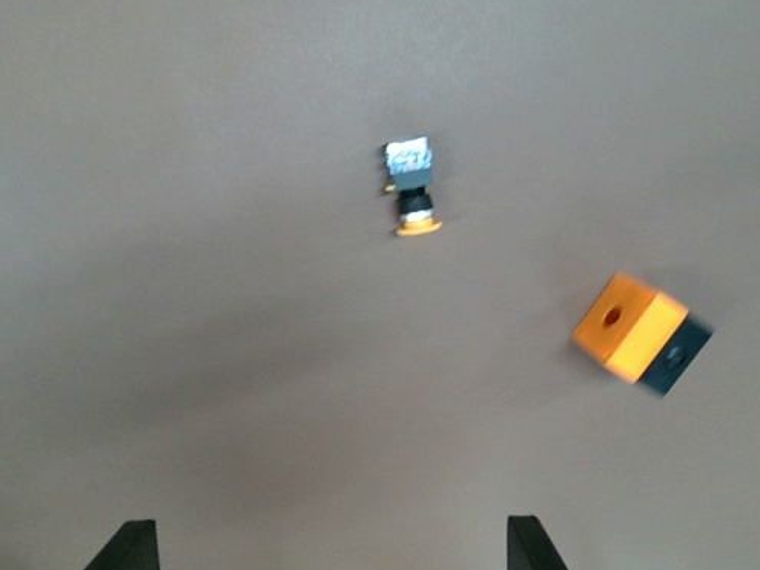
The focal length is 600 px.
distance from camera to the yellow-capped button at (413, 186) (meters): 0.48
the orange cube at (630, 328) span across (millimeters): 95
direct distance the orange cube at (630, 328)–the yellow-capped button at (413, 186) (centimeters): 21
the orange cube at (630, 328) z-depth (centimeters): 49
